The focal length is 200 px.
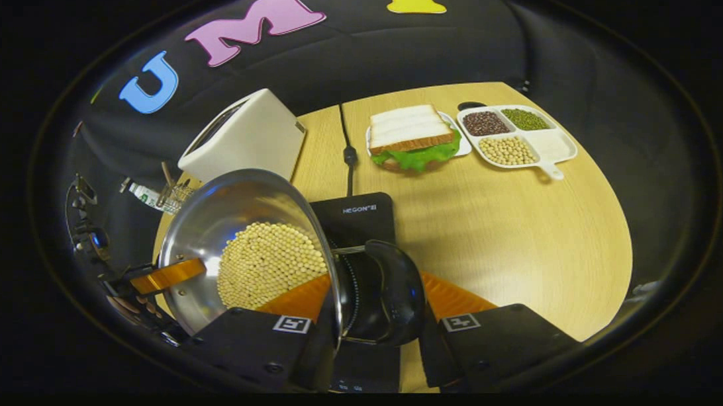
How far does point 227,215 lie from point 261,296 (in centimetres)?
12.1

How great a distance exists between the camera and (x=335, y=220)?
19.4 centimetres

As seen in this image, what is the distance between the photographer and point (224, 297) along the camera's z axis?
0.574 feet

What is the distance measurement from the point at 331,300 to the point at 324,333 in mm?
31

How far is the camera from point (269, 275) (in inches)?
7.00

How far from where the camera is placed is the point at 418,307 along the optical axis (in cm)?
8.6

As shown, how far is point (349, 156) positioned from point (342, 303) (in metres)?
0.210

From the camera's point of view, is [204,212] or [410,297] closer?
[410,297]

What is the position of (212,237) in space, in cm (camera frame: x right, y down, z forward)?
(-20.1, 5.1, 20.4)

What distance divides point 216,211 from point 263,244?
8.5 centimetres

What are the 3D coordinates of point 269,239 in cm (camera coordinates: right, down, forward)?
(-10.2, 4.4, 20.1)

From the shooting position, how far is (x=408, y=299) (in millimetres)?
89

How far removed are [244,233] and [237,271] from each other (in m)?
0.056

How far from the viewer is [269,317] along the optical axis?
0.225 feet

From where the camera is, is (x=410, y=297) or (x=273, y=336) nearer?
(x=273, y=336)

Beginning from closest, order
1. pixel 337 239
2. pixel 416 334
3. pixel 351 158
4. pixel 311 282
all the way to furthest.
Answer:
pixel 416 334, pixel 311 282, pixel 337 239, pixel 351 158

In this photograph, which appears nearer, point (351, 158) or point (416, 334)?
point (416, 334)

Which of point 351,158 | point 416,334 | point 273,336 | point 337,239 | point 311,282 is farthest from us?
point 351,158

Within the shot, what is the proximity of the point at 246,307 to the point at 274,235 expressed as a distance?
0.105 m

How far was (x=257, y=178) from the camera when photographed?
0.567ft

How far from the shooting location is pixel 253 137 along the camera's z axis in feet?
0.738

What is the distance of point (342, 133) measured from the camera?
12.52 inches

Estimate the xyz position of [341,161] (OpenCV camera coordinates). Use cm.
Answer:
(-2.8, -6.7, 28.1)
